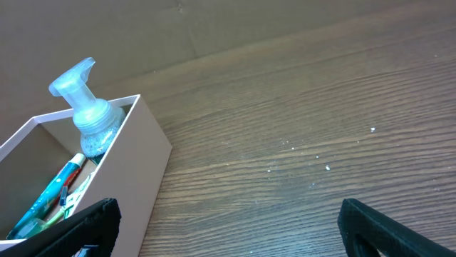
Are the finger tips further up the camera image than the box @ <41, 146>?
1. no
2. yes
1. no
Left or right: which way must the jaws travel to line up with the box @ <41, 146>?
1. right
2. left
2. left
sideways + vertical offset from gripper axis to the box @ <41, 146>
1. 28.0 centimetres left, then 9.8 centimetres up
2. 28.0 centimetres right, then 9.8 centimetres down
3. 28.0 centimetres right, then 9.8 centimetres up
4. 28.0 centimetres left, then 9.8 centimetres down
4. 28.0 centimetres left, then 9.8 centimetres down
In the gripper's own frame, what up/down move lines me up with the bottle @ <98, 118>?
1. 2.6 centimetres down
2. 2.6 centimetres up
1. 2.6 centimetres down
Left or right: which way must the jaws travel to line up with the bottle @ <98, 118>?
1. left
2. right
1. left
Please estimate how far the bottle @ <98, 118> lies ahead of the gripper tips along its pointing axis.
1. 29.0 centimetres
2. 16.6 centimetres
2. 16.6 centimetres
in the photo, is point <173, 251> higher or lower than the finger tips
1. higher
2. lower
2. lower
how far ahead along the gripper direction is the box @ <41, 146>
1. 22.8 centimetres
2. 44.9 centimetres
1. 22.8 centimetres
